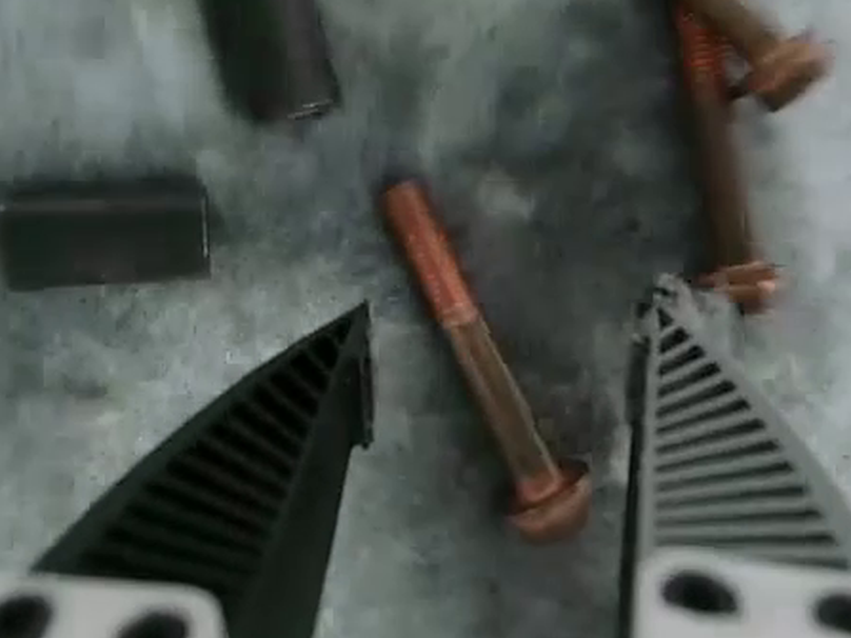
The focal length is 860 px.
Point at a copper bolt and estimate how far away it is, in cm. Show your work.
Position in the image: (467, 347)
Endpoints: (417, 183), (565, 531)
Apparent size = √((565 - 417)² + (531 - 183)²) = 378 px
Real size ≈ 7.7 cm
Depth = focal length × real size / apparent size = 860 × 7.7 / 378 = 17.5 cm
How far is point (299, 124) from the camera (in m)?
0.183
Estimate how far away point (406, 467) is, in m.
0.182
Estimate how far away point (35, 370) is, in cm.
16.7
